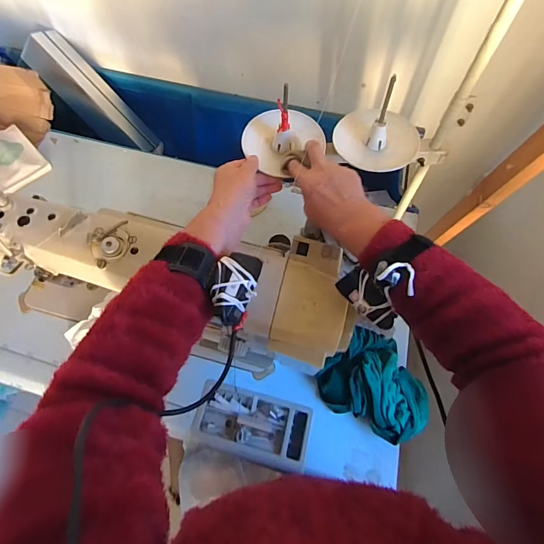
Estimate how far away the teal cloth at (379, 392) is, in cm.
58.4
